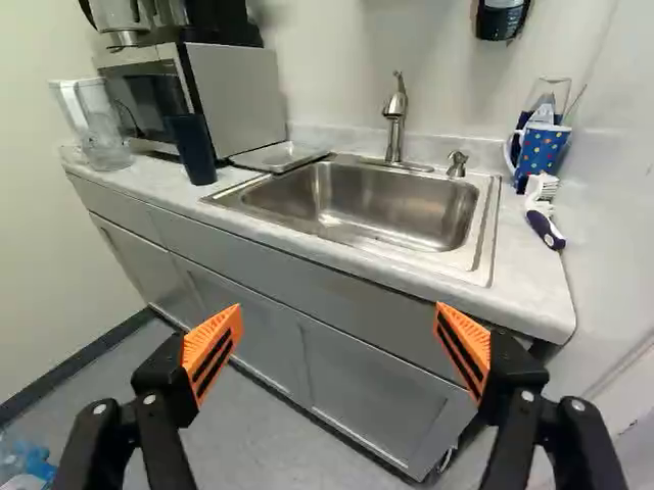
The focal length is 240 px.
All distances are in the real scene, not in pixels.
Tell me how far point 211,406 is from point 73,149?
1083mm

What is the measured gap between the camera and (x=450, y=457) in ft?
1.908

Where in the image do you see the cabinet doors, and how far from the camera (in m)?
(374, 382), 0.540 m

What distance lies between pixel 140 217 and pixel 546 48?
1.160m

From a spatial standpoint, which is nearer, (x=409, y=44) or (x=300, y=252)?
(x=300, y=252)

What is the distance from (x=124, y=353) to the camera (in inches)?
43.96

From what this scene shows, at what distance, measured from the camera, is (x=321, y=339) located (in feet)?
1.847

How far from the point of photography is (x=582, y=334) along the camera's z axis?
25.4 centimetres

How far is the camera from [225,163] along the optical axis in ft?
2.596

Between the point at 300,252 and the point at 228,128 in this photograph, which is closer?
the point at 300,252

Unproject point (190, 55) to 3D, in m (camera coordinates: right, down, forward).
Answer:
(-0.370, -0.502, 0.594)

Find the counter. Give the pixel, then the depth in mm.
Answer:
(308, 252), 425 mm

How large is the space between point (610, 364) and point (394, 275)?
228 millimetres

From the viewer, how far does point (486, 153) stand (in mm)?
705

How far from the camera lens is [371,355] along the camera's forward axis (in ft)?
1.612

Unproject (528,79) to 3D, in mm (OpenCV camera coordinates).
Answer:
(486, -447, 598)

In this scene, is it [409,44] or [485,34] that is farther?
[409,44]

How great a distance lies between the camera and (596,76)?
479 millimetres

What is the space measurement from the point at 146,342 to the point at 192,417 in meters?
1.401
